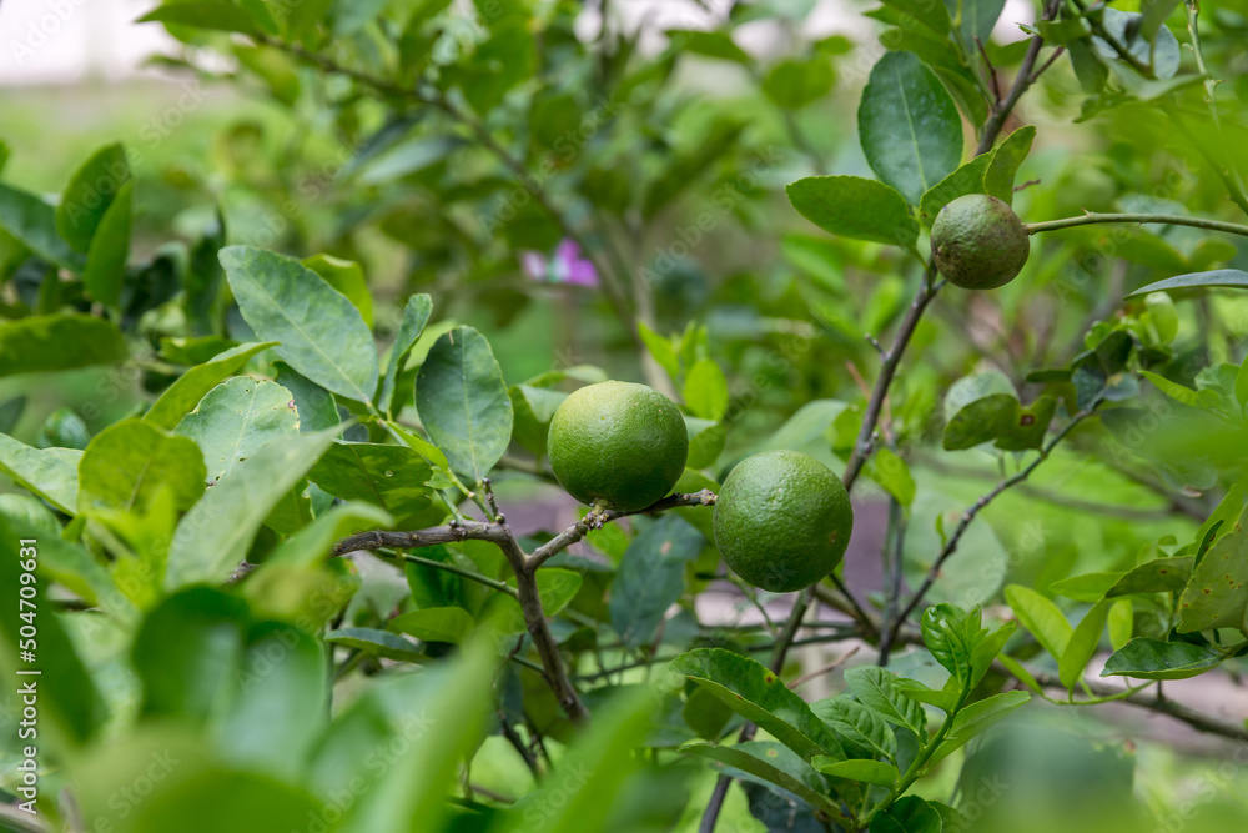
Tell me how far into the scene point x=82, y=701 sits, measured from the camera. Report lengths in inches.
Approx. 10.8 inches.
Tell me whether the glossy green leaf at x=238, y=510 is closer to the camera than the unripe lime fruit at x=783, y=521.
Yes.
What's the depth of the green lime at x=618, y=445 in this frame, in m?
Approx. 0.380 metres.
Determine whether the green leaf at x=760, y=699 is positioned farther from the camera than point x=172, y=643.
Yes.
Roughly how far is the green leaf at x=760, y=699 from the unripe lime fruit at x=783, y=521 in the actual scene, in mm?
Approx. 61 millimetres.
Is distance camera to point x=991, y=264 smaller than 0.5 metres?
Yes.
